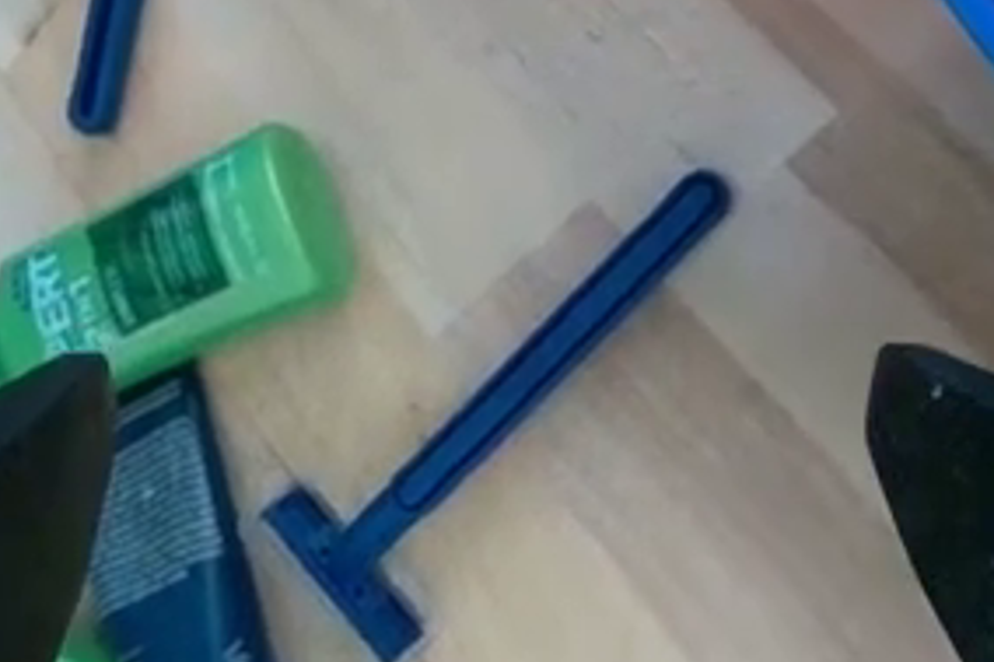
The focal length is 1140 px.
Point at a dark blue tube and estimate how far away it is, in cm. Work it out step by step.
Pixel: (173, 576)
Opposite edges: (101, 632), (253, 591)
Apparent size = sqrt((253 - 101)^2 + (632 - 591)^2) = 157 px
Actual size: about 3.4 cm
Depth = focal length * actual size / apparent size = 1140 * 3.4 / 157 = 24.7 cm
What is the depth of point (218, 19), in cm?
25.6
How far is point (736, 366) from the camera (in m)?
0.210
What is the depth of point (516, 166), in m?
0.228
